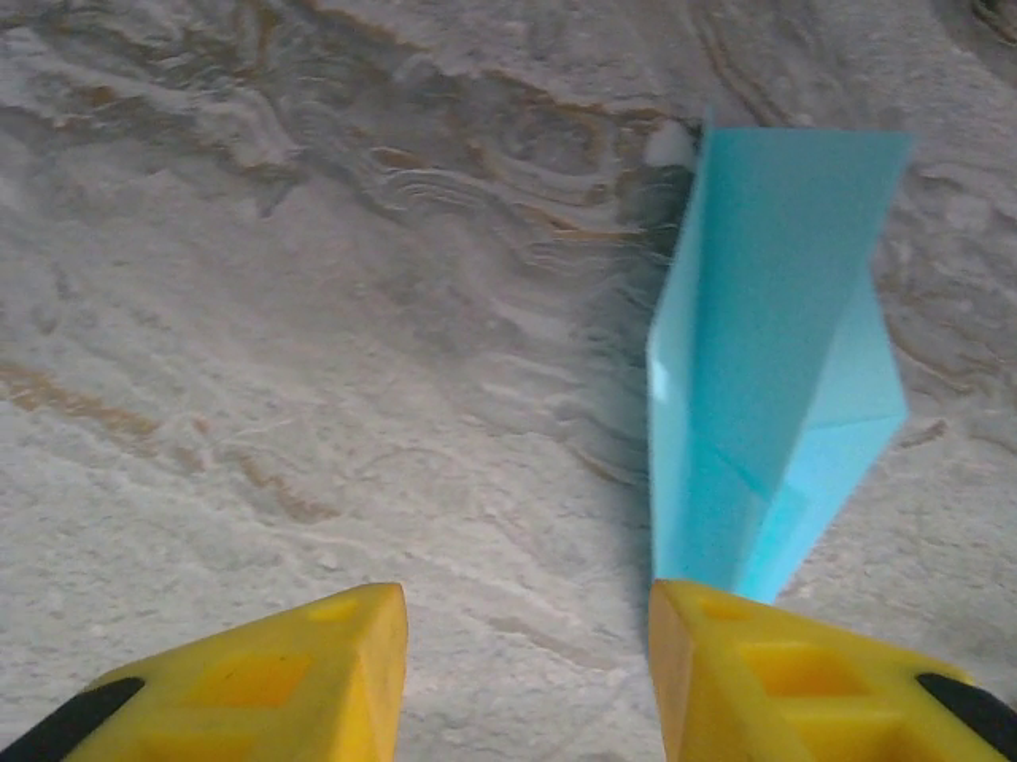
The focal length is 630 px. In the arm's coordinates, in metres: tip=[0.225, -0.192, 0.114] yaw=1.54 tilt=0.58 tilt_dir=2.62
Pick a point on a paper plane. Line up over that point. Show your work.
Paper plane: pixel (779, 365)
Spot straight below the gripper: (426, 515)
Error right in the picture ≈ 0.092 m
Error up in the picture ≈ 0.044 m
Picture right, in the arm's axes = (cos(yaw), sin(yaw)) = (cos(1.54), sin(1.54)) = (0.031, 1.000)
Picture up, in the arm's axes = (-sin(yaw), cos(yaw)) = (-1.000, 0.031)
Move = error right × picture right + error up × picture up = 0.092 × (0.031, 1.000) + 0.044 × (-1.000, 0.031) = (-0.041, 0.093) m
Target = tip + move = (0.225, -0.192) + (-0.041, 0.093) = (0.184, -0.099) m
Length of the move = √((-0.041)² + 0.093²) = 0.102 m
Lined up already (within 0.02 m)? 0.102 ≥ 0.02, so no
